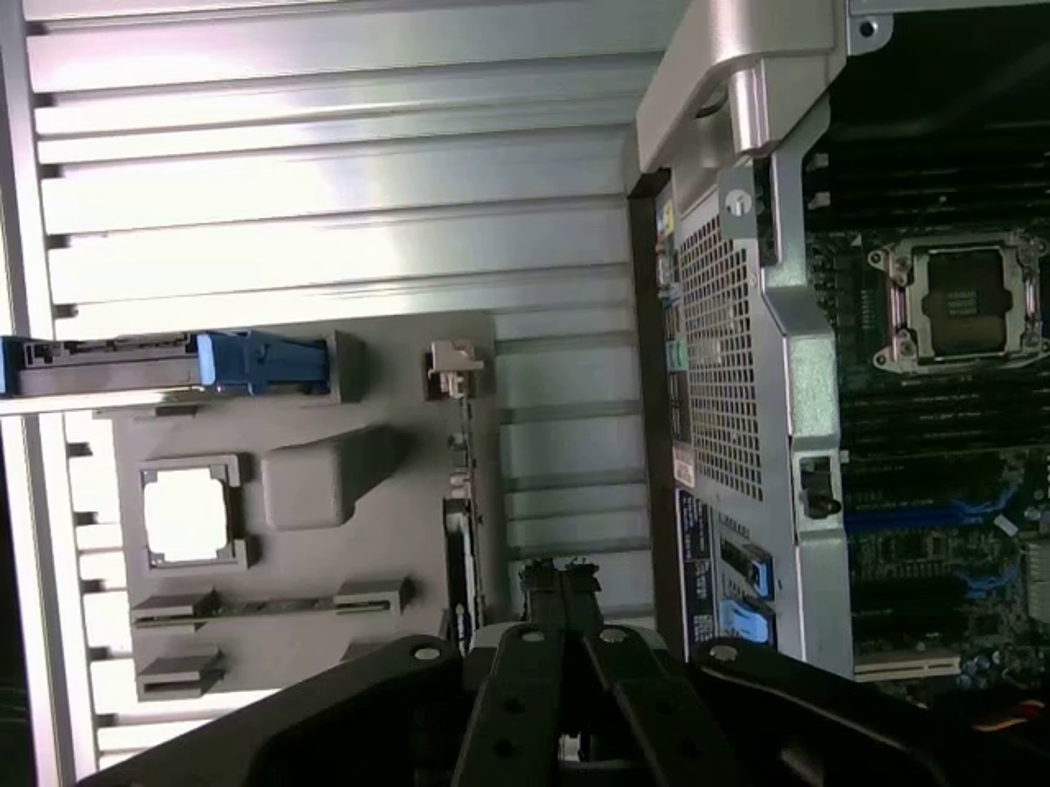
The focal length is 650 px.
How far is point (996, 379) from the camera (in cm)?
35.2
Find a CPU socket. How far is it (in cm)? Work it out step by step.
Pixel: (963, 291)
Edge pixels: (956, 236), (963, 369)
Size in pixels = √((963 − 956)² + (369 − 236)²) = 133 px
Actual size ≈ 7.3 cm
Distance from the camera = focal length × actual size ÷ size in pixels = 650 × 7.3 ÷ 133 = 35.7 cm
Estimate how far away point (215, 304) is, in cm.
36.8
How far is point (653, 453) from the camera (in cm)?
35.5
